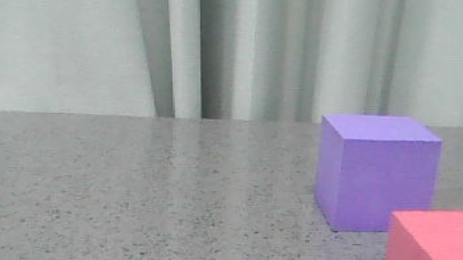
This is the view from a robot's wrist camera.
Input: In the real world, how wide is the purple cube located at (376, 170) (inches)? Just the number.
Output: 3.0
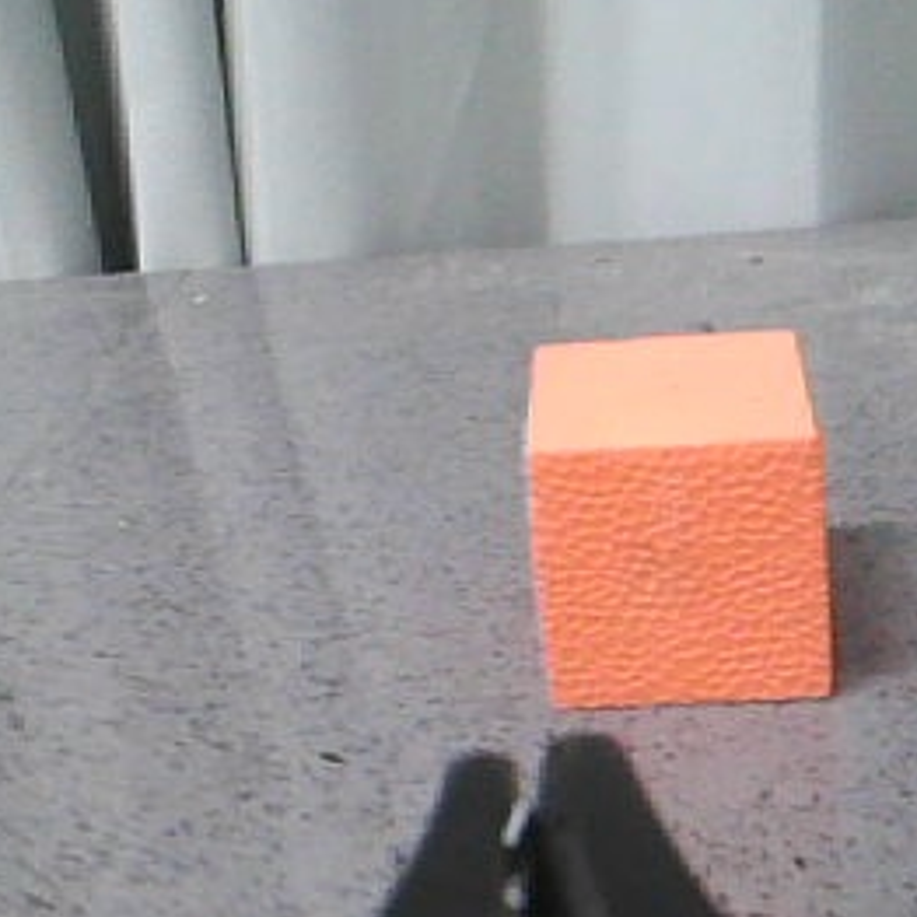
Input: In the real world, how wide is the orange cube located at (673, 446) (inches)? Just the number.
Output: 2.3
